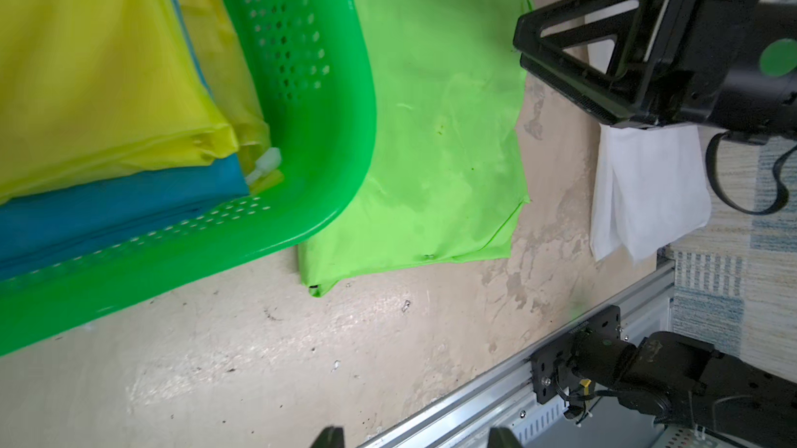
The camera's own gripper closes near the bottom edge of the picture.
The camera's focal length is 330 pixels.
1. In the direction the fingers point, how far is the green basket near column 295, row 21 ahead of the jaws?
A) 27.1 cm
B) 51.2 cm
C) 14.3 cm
C) 14.3 cm
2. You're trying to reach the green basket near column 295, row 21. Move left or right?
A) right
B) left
B) left
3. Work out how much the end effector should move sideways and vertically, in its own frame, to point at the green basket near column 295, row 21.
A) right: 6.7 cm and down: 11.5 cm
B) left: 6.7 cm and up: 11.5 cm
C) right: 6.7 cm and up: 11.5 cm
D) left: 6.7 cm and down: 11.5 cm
B) left: 6.7 cm and up: 11.5 cm
